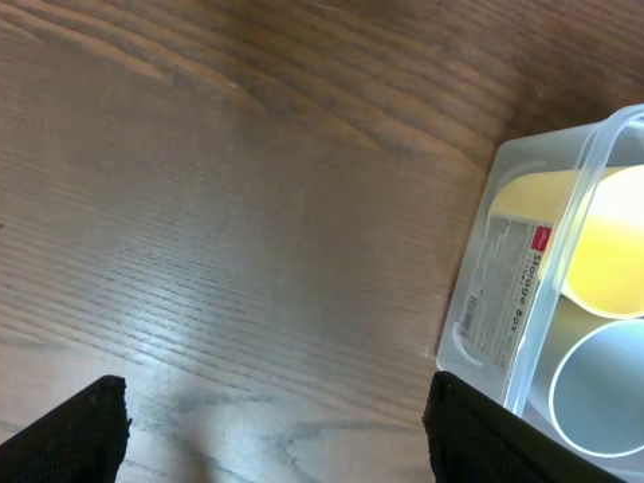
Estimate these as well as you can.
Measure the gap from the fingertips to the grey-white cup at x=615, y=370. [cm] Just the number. 26.3
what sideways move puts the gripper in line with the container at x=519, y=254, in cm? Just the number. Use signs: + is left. -13.3
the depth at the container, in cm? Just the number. 22.8
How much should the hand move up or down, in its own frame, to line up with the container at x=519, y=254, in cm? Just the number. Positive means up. -3.4
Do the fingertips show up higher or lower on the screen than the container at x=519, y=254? lower
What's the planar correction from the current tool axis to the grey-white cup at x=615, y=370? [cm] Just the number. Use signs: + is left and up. [-20.5, -10.8]
